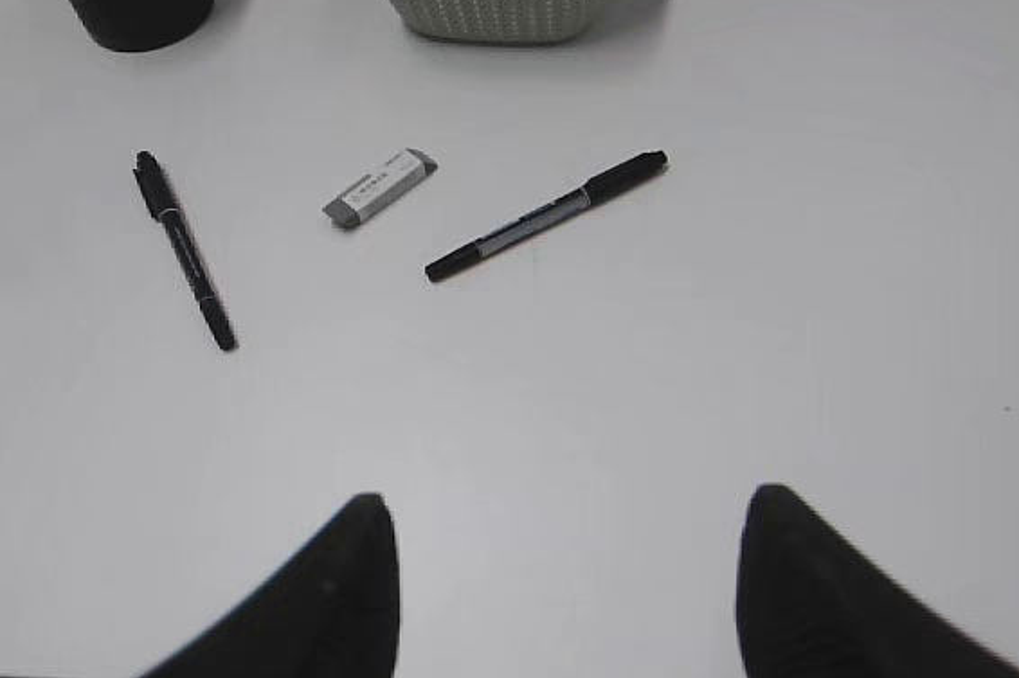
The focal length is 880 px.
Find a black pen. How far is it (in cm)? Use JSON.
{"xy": [645, 164], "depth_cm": 45.2}
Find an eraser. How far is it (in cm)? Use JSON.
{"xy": [378, 189], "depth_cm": 44.7}
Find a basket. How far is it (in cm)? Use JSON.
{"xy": [497, 9], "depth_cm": 48.9}
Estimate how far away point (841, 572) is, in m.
0.094
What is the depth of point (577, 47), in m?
0.513
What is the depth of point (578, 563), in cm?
34.9
